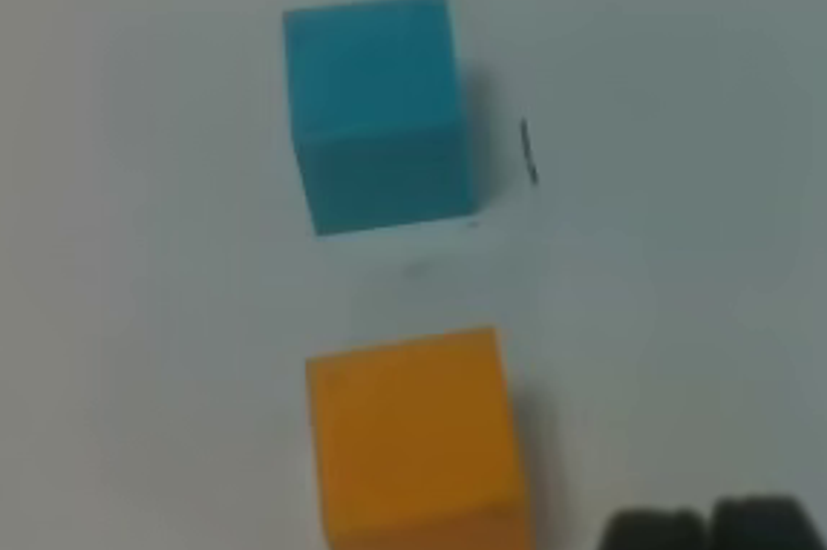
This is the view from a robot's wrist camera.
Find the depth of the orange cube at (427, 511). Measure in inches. 13.6
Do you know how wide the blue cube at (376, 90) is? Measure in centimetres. 4.0
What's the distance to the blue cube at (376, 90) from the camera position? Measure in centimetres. 40.7
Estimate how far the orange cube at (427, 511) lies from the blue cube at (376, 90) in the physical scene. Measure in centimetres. 10.8
